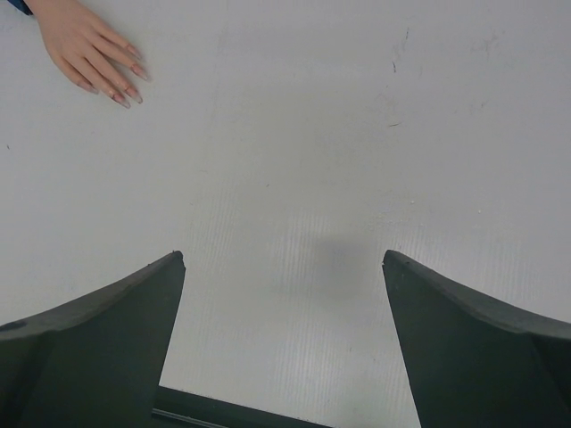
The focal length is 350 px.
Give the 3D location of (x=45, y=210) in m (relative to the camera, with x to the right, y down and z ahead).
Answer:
(-0.328, -0.010, 0.468)

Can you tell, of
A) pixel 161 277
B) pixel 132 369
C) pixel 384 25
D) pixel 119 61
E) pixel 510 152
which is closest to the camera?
pixel 132 369

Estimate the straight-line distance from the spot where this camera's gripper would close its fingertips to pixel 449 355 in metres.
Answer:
0.08

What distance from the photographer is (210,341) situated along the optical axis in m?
0.41

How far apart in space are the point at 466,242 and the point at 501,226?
0.04 meters

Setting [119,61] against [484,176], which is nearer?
[484,176]

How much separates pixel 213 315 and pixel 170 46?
0.35m

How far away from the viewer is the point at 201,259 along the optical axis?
0.42 meters

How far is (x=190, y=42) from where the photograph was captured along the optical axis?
44.8 cm

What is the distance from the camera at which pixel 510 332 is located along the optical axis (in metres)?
0.07

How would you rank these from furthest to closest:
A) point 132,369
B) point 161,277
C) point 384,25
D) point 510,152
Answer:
1. point 384,25
2. point 510,152
3. point 161,277
4. point 132,369

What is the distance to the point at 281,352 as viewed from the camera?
397mm

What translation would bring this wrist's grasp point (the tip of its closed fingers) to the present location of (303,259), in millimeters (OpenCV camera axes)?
(21, 30, 251)

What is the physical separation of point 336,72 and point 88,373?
0.41m

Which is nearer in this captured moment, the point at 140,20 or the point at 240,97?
the point at 240,97

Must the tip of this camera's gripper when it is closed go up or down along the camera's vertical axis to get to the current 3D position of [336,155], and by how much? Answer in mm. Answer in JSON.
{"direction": "up", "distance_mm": 90}

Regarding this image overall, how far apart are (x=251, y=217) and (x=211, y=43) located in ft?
0.76

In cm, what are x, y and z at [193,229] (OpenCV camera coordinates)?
(-11.5, 1.4, 42.7)

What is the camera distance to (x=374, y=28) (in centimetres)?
40.6

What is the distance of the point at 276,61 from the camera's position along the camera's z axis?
0.42m

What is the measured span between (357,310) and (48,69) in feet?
1.73

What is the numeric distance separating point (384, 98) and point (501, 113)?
125mm

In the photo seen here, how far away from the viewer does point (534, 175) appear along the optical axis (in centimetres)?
36.3

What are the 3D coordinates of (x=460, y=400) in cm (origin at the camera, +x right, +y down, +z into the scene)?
(4.3, 4.5, 8.4)

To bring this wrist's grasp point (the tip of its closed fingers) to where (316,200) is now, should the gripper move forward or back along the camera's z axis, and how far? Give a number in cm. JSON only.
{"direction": "forward", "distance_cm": 25.3}

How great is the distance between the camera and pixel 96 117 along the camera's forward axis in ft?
1.52

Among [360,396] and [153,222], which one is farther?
[153,222]
